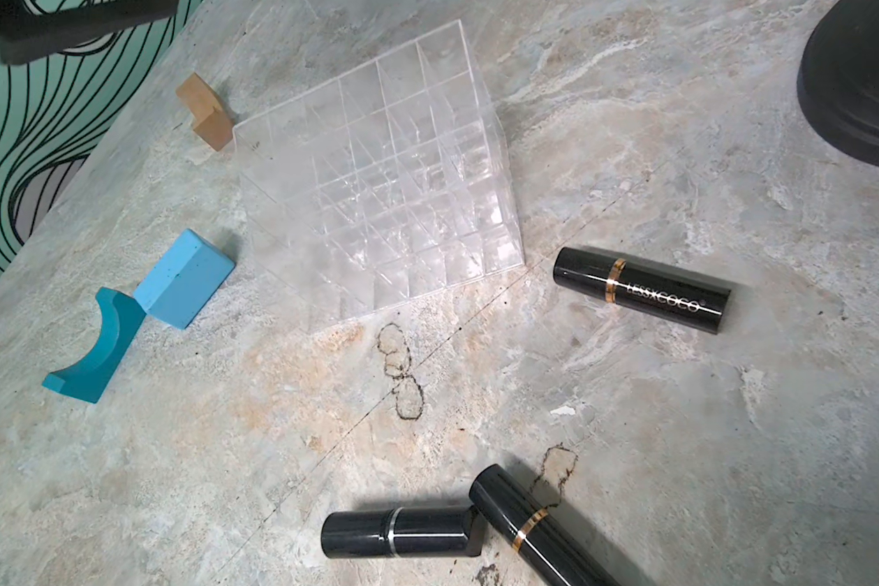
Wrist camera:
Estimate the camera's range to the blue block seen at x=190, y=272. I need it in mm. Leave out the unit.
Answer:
294
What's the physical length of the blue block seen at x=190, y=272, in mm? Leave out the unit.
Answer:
57
